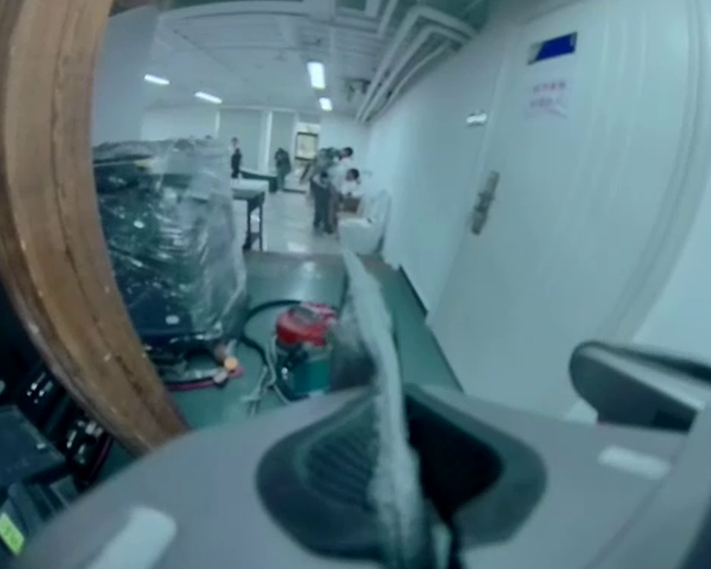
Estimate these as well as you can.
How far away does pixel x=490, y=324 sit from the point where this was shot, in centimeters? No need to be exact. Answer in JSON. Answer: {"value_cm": 98}
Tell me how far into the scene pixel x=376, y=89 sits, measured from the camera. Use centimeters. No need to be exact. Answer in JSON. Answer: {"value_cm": 307}
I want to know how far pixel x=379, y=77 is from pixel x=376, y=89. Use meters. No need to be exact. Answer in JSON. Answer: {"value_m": 0.79}
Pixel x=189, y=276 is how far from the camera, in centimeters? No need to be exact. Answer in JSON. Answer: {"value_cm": 81}
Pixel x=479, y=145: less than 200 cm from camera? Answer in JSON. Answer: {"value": true}
